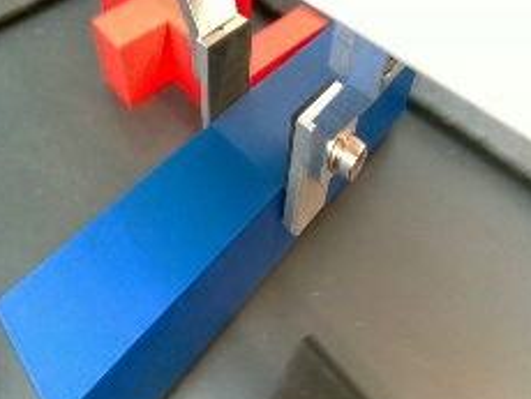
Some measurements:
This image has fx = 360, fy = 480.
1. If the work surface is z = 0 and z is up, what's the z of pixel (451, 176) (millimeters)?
It's 0 mm up.
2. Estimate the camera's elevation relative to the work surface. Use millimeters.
It's 135 mm up.
